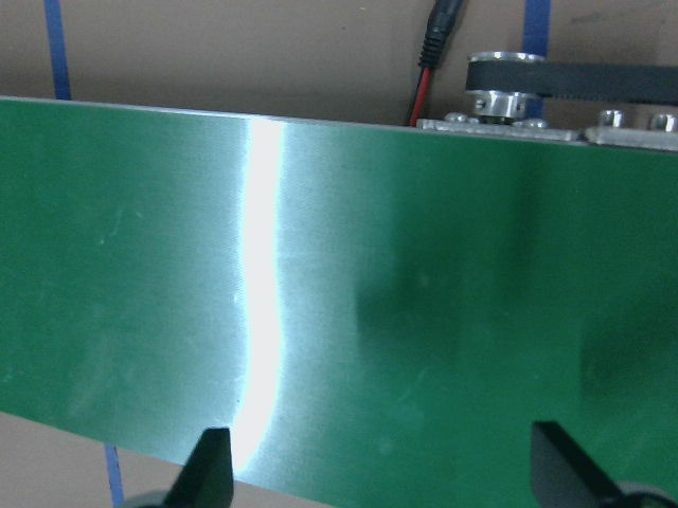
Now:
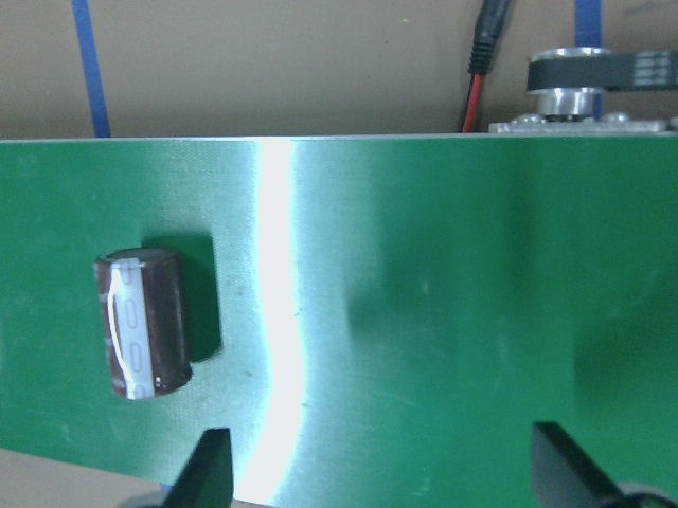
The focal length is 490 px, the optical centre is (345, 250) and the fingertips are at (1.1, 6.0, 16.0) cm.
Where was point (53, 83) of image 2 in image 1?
[17, 38]
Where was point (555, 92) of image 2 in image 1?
[490, 94]
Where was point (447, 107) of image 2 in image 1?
[397, 98]
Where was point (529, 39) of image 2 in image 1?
[478, 39]
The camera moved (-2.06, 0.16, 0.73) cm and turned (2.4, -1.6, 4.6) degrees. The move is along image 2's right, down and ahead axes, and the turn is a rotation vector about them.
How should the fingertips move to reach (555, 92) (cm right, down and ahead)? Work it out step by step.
Match in image 1: (490, 94)
Lens distortion: small
Corrected for the turn = (490, 94) rotated by (-2.4, 1.6, -4.6) degrees = (491, 104)
Parallax in x = 491 - 555 = -64 px
Pixels from centre = 491 - 345 = 146 px
Depth = (focal length · move right - pixels from centre · move ahead) / parallax = (490 · (-2.06) - 146 · 0.73) / (-64) = (-1009.4 - 106.58) / (-64) = -1115.98 / (-64) = 17.4 cm
Right of the camera = (x - centre x) · depth / focal length = (555 - 345) · 17.4 / 490 = 7.5 cm
Down from the camera = (y - centre y) · depth / focal length = (92 - 250) · 17.4 / 490 = -5.6 cm
From the fingertips = (right, down, depth) - fingertips = (7.5, -5.6, 17.4) - (1.1, 6.0, 16.0) = (6.4, -11.6, 1.4) cm
Between the fingers? no
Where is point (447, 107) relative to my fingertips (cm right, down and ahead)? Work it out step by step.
Match in image 1: (397, 98)
Lens distortion: small
Corrected for the turn = (397, 98) rotated by (-2.4, 1.6, -4.6) degrees = (399, 116)
Parallax in x = 399 - 447 = -48 px
Pixels from centre = 399 - 345 = 54 px
Depth = (focal length · move right - pixels from centre · move ahead) / parallax = (490 · (-2.06) - 54 · 0.73) / (-48) = (-1009.4 - 39.42) / (-48) = -1048.82 / (-48) = 21.9 cm
Right of the camera = (x - centre x) · depth / focal length = (447 - 345) · 21.9 / 490 = 4.6 cm
Down from the camera = (y - centre y) · depth / focal length = (107 - 250) · 21.9 / 490 = -6.4 cm
From the fingertips = (right, down, depth) - fingertips = (4.6, -6.4, 21.9) - (1.1, 6.0, 16.0) = (3.5, -12.4, 5.9) cm
Between the fingers? no
